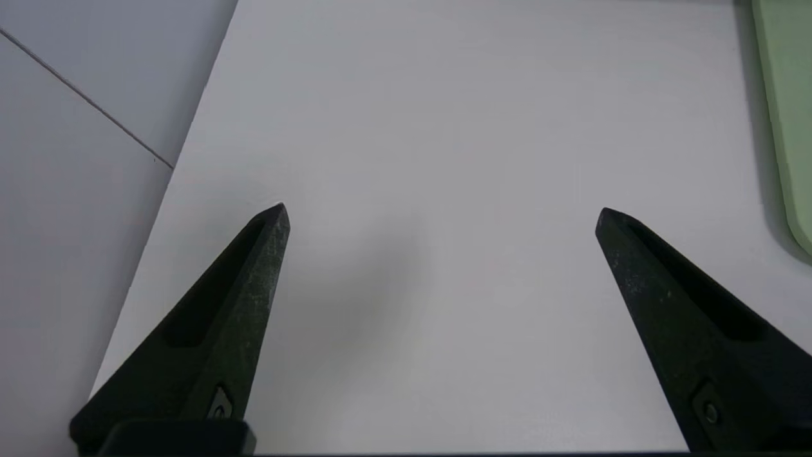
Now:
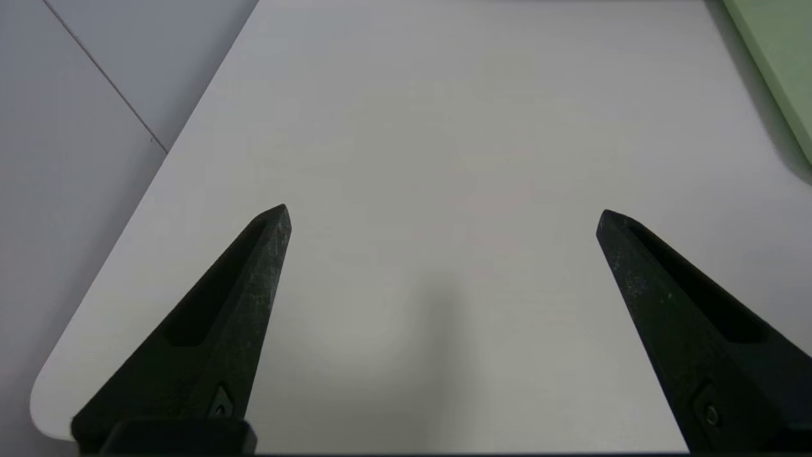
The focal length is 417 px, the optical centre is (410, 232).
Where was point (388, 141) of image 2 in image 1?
[388, 168]
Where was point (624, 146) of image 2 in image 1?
[616, 187]
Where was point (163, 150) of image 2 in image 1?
[168, 167]
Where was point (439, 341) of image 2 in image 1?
[428, 383]
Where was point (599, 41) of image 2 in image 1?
[611, 50]
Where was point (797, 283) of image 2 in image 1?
hidden
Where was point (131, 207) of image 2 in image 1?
[144, 229]
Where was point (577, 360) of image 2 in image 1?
[542, 406]
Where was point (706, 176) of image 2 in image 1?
[687, 226]
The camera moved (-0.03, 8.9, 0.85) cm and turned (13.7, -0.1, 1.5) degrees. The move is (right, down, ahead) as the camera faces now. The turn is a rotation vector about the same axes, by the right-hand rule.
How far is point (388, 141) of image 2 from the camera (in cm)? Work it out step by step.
Same point in image 1: (388, 168)
Lens distortion: small
Corrected for the turn = (388, 168) rotated by (-13.7, 0.1, -1.5) degrees = (389, 269)
Shift in y = 269 - 141 = 128 px
Pixels from centre = 269 - 232 = 37 px
Depth = (focal length × move down - pixels from centre × move ahead) / shift = (417 × 8.9 - 37 × 0.85) / 128 = (3711.3 - 31.45) / 128 = 3679.85 / 128 = 28.7 cm
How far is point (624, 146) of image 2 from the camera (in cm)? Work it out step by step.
Same point in image 1: (616, 187)
Lens distortion: small
Corrected for the turn = (616, 187) rotated by (-13.7, 0.1, -1.5) degrees = (617, 282)
Shift in y = 282 - 146 = 136 px
Pixels from centre = 282 - 232 = 50 px
Depth = (focal length × move down - pixels from centre × move ahead) / shift = (417 × 8.9 - 50 × 0.85) / 136 = (3711.3 - 42.5) / 136 = 3668.8 / 136 = 27.0 cm
